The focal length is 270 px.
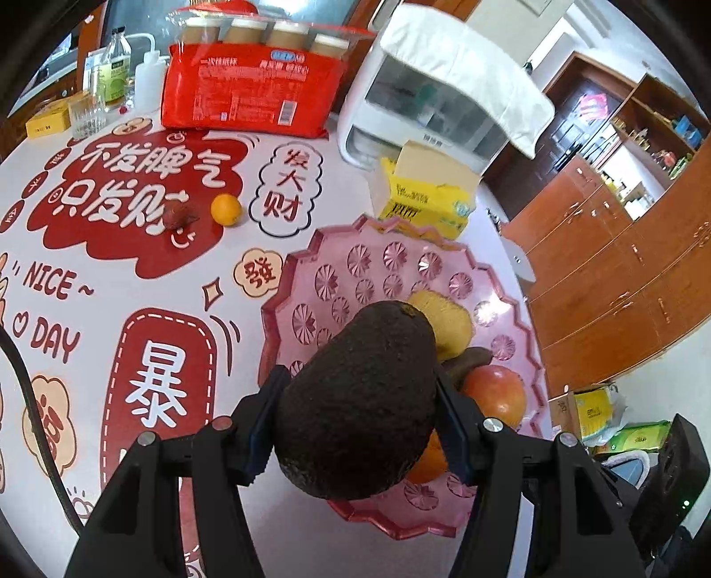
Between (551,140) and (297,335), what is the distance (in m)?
3.091

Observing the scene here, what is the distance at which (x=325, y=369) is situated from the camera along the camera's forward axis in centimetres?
8.2

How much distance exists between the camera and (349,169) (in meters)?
0.397

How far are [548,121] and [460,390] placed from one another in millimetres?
437

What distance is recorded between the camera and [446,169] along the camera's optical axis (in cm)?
34.2

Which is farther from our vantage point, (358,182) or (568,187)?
(568,187)

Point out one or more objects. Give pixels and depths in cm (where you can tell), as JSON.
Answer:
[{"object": "white cloth", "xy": [467, 62]}, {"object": "bottle", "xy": [114, 67]}, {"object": "glass", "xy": [87, 117]}, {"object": "table", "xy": [311, 525], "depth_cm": 15.7}, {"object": "small yellow box", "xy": [47, 120]}, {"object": "yellow tissue pack", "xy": [427, 196], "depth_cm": 33.4}]

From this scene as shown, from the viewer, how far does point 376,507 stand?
0.416ft

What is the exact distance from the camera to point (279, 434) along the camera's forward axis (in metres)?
0.077

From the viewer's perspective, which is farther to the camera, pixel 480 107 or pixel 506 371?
pixel 480 107

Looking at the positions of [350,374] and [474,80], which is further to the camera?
[474,80]

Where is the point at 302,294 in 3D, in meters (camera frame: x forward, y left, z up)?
(0.191, 0.036, 0.005)

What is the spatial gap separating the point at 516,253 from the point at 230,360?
1403 mm

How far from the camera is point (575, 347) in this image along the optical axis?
1204 mm

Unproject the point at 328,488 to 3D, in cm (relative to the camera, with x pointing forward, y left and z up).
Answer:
(7.2, 0.8, -5.9)

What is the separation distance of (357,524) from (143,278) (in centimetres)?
28.4

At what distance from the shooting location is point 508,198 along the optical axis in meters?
2.422

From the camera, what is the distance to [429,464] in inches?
6.22
